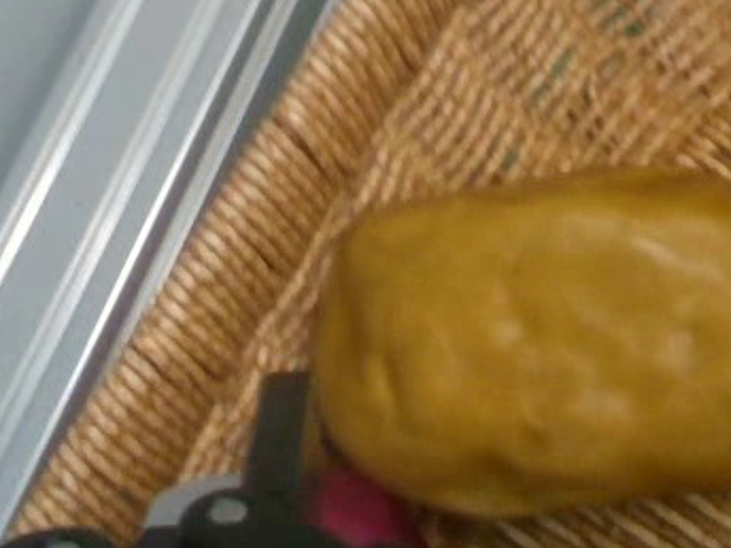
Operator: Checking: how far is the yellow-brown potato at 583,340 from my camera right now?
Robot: Maybe 20.4 centimetres.
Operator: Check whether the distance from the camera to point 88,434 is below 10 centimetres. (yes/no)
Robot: no
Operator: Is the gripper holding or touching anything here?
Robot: It is right up against a smooth, yellow-brown lump, but a firm grip on it can't be seen.
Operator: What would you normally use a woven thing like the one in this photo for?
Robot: Holding or carrying things
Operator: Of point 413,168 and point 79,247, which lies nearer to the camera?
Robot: That would be point 413,168.
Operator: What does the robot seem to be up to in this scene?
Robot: It seems to be picking up or putting down a potato-like object in a woven basket.
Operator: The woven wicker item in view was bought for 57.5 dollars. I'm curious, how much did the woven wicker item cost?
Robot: 57.5 dollars
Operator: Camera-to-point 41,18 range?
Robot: About 44.5 centimetres from the camera.
